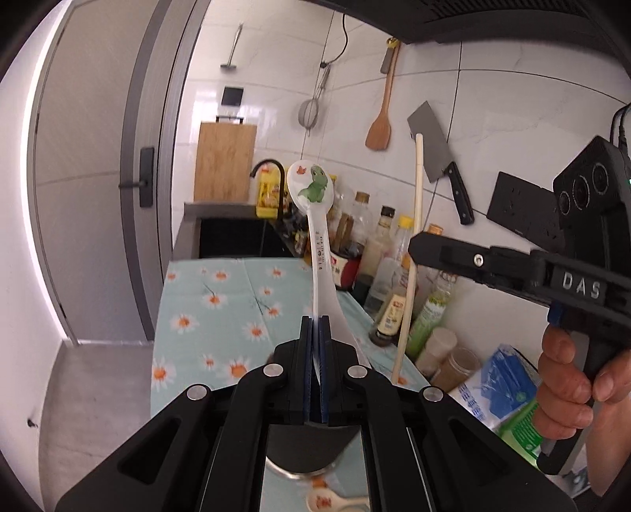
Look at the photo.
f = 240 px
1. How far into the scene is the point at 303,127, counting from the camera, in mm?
approx. 1019 mm
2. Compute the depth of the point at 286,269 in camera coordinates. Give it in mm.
approx. 697 mm
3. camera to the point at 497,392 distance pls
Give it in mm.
approx. 267 mm
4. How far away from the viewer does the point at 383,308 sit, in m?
approx. 0.459 m
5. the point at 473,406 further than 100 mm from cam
yes
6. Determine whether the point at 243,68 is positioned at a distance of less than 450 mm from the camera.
no
